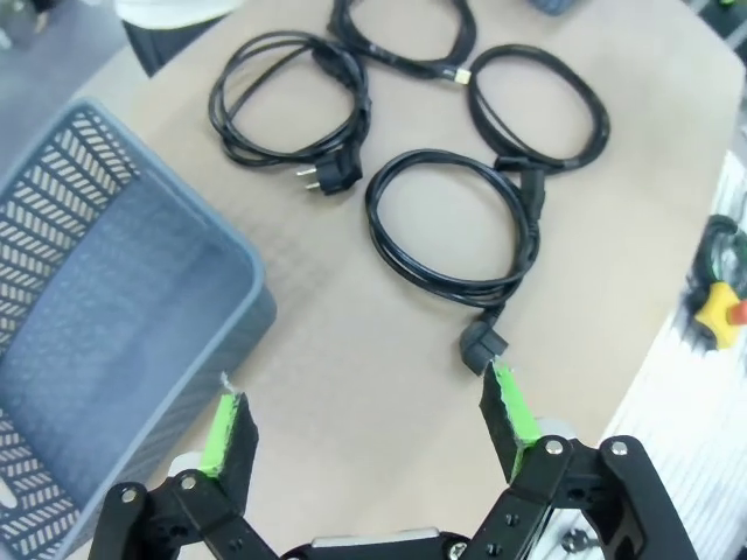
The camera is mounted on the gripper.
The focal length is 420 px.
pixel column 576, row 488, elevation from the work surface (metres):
0.26
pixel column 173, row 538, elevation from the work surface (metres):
0.25
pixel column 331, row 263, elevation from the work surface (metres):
0.00
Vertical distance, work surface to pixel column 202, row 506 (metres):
0.26
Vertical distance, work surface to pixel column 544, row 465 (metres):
0.26
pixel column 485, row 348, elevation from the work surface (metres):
0.03
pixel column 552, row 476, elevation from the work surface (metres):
0.26
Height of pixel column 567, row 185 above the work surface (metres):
0.00
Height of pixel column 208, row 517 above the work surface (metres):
0.26
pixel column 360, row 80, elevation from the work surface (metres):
0.02
